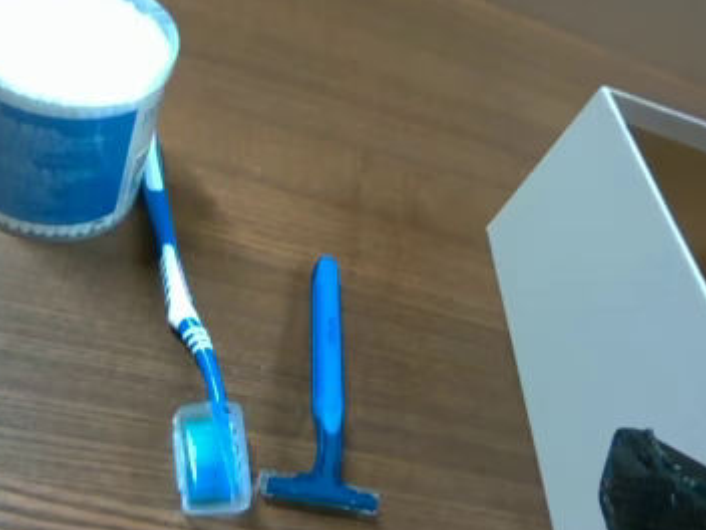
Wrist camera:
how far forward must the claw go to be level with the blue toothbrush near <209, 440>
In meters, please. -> 0.100 m.
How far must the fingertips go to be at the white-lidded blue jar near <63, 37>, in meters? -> 0.190 m.
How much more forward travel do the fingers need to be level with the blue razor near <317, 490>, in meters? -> 0.095 m.
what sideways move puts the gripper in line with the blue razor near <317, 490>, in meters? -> Right: 0.009 m.
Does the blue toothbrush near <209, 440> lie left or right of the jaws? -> Left.
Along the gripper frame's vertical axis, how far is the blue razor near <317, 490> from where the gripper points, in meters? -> Down: 0.111 m.
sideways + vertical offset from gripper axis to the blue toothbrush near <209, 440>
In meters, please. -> Left: 0.029 m and down: 0.093 m.
